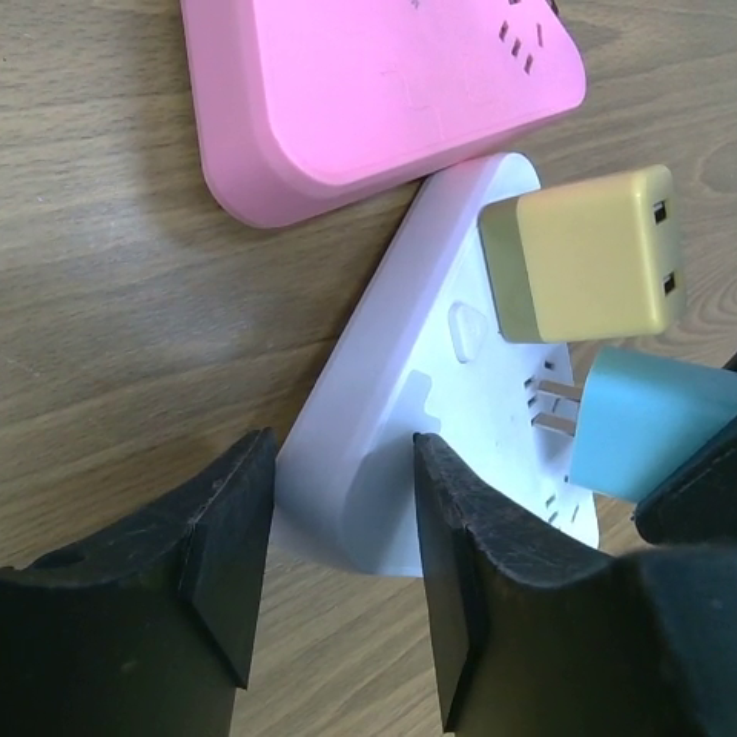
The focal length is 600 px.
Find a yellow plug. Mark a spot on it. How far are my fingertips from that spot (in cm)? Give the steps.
Where the fingertips would meet: at (344, 442), depth: about 14.9 cm
Yellow plug: at (584, 257), depth: about 14.9 cm
Forward = object depth - fingertip depth = 14.9 - 14.9 = 0.0 cm
Right of the fingertips: about 6.0 cm
Down from the fingertips: about -4.6 cm
Total distance = sqrt(forward^2 + right^2 + down^2) = sqrt(0.0^2 + 6.0^2 + (-4.6)^2) = 7.6 cm
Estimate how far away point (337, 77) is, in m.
0.130
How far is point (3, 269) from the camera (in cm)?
13.6
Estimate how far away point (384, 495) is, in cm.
14.3
